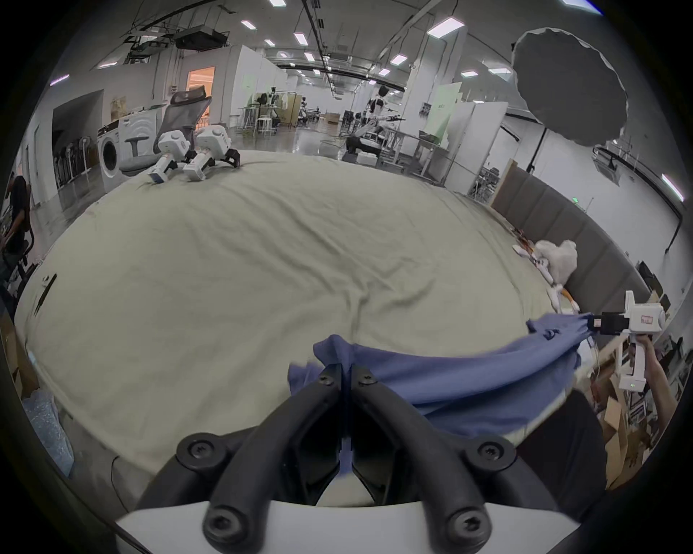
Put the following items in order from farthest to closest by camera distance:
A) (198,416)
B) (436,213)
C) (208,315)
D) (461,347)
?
(436,213) → (461,347) → (208,315) → (198,416)

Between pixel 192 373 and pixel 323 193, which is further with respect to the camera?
pixel 323 193

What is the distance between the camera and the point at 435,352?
25.2 centimetres

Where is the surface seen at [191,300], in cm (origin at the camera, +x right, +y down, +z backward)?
(-20.7, 3.0, -22.0)

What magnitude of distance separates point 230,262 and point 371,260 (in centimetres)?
24.0

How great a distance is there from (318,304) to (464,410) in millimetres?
226

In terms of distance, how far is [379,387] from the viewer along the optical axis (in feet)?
0.259

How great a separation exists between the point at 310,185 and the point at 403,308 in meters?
0.473

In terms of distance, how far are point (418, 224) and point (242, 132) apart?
586.0 cm

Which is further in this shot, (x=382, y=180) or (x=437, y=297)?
(x=382, y=180)

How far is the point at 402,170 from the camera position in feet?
11.620

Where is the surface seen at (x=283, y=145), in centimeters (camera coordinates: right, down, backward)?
(-128.1, -265.3, -342.4)

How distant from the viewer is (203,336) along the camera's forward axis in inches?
7.59

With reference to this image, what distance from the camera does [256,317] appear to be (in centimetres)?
23.1

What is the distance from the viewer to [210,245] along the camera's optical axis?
303 mm

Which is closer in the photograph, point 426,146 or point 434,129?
point 434,129

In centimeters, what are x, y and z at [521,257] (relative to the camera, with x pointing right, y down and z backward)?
(70.6, -8.0, -63.1)

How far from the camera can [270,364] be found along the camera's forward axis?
0.195m

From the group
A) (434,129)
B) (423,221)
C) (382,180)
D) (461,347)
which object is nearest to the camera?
(461,347)

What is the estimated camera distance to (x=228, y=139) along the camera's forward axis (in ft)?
1.829

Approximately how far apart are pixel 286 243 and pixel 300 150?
146.99 inches

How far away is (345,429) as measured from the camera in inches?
3.21

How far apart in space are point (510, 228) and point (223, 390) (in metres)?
1.301
